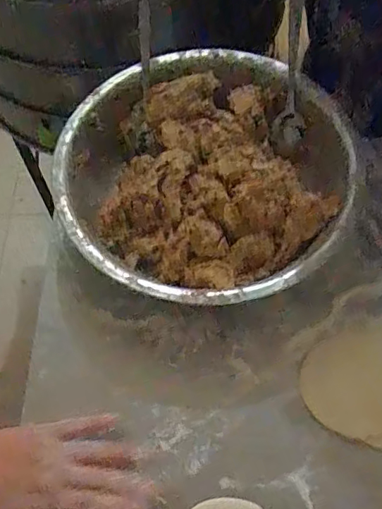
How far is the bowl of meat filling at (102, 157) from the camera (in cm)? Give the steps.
Edge pixels: (52, 177), (357, 177)
Actual size ≈ 31.8 cm
Size in pixels = 357 − 52 = 305 px
Focal length ≈ 500 px
Depth = focal length × actual size / size in pixels = 500 × 31.8 / 305 = 52.1 cm
